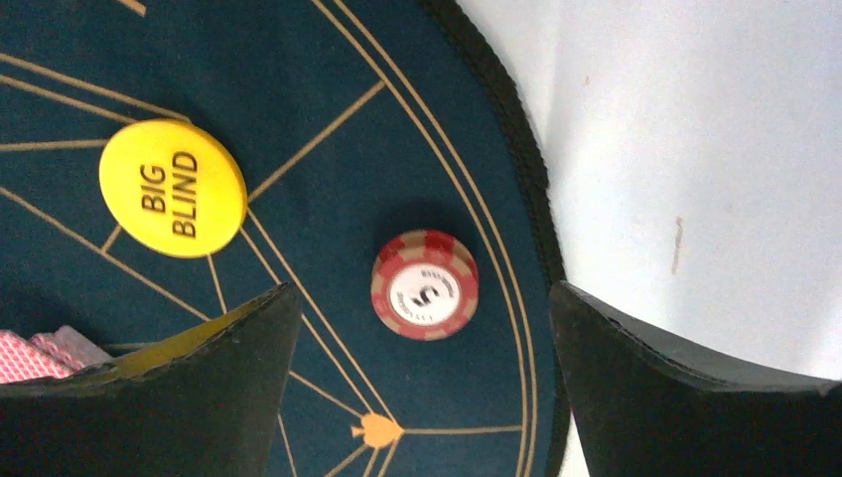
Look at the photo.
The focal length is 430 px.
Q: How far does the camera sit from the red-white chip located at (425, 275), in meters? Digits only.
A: 0.157
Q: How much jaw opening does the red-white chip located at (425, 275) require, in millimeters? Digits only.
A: 39
